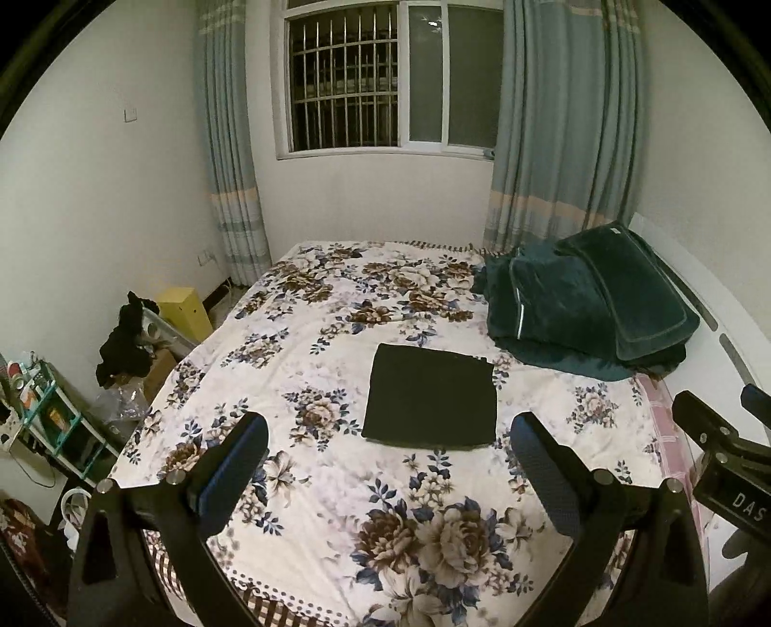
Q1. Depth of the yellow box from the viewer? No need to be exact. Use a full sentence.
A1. The yellow box lies at roughly 1432 mm from the camera.

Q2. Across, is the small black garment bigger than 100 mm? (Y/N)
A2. Y

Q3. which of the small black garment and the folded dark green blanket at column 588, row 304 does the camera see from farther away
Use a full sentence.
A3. Seen from the camera, of the small black garment and the folded dark green blanket the further one is the folded dark green blanket.

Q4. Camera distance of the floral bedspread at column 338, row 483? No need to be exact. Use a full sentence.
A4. The floral bedspread is at a depth of 588 mm.

